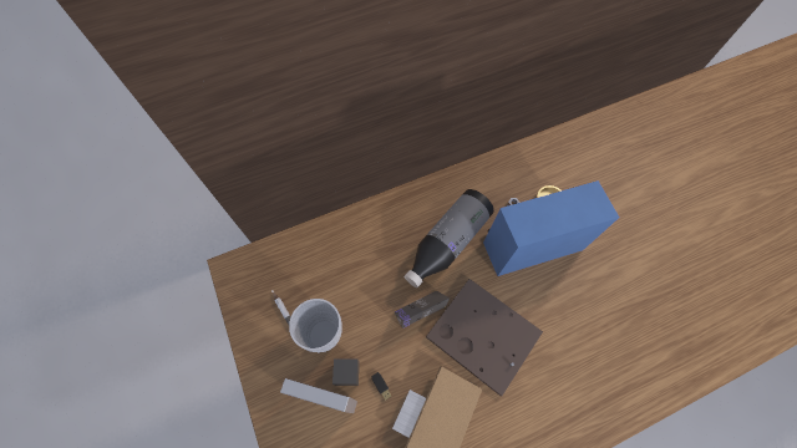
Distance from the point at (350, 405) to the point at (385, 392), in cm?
10cm

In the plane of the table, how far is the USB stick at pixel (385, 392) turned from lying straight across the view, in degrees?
58 degrees

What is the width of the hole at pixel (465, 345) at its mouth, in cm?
3cm

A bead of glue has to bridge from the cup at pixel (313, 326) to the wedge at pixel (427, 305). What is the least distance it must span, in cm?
9cm

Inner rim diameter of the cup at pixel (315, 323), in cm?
7cm

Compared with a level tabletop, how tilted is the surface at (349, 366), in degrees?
0 degrees

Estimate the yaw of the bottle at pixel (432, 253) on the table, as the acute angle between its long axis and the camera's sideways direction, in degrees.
50 degrees

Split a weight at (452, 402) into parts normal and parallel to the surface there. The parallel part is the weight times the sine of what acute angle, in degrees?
17 degrees

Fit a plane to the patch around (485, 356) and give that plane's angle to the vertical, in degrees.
90 degrees

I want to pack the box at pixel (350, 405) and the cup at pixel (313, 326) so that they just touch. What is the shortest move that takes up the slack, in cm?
5cm

